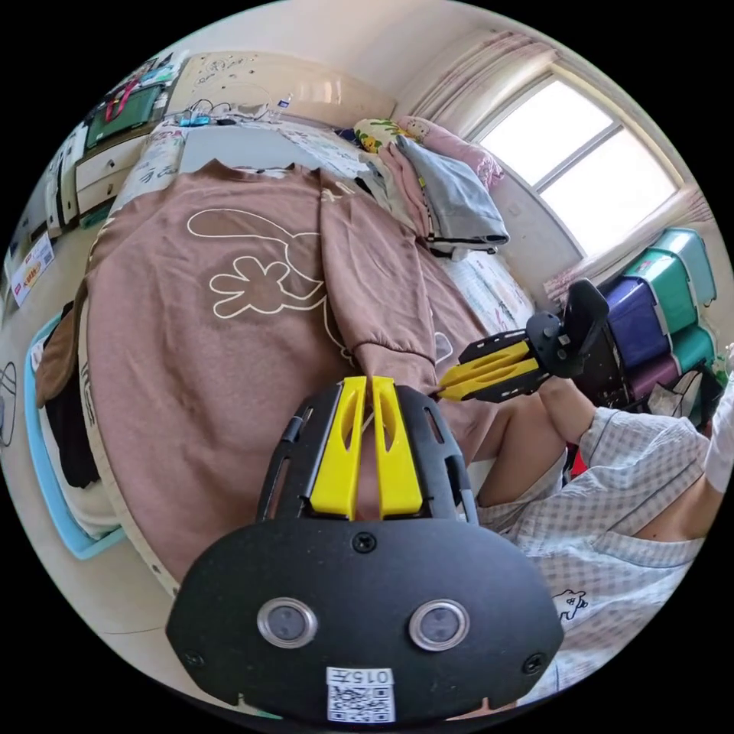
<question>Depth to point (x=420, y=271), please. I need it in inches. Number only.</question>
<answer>14.9</answer>
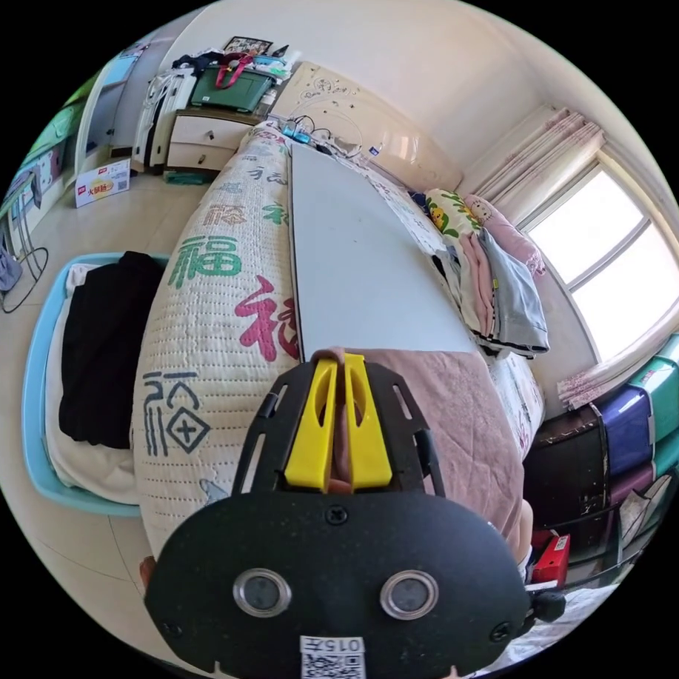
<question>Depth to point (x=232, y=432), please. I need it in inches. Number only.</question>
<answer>5.6</answer>
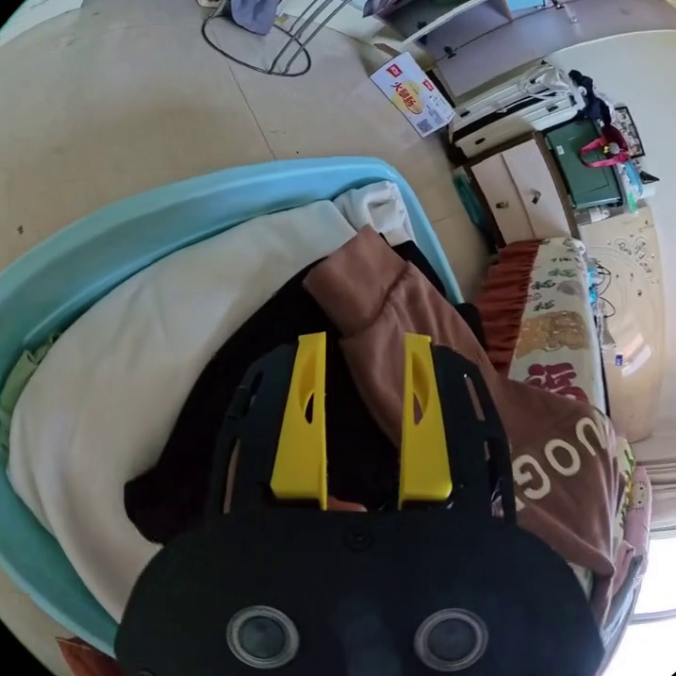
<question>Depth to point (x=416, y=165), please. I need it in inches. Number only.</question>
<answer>37.2</answer>
